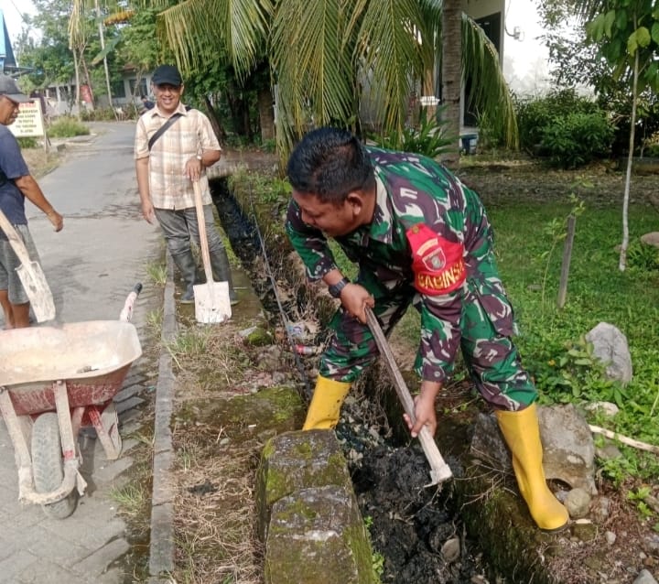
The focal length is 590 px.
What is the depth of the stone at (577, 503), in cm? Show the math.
Endpoints: (577, 487), (577, 519)
Real span ≈ 12.0 cm
Span in the image = 519 - 487 = 32 px
Depth = focal length × real span / span in the image = 590 × 12.0 / 32 = 221.2 cm
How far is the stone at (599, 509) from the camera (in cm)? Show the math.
Endpoints: (600, 496), (600, 522)
Real span ≈ 10.4 cm
Span in the image = 522 - 496 = 26 px
Depth = focal length × real span / span in the image = 590 × 10.4 / 26 = 236.0 cm
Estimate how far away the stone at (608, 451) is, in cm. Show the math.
Endpoints: (595, 453), (620, 451)
Real span ≈ 10.5 cm
Span in the image = √((620 - 595)² + (453 - 451)²) = 25 px
Depth = focal length × real span / span in the image = 590 × 10.5 / 25 = 247.8 cm
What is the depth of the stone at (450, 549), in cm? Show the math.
Endpoints: (450, 538), (450, 563)
Real span ≈ 11.3 cm
Span in the image = 563 - 538 = 25 px
Depth = focal length × real span / span in the image = 590 × 11.3 / 25 = 266.7 cm
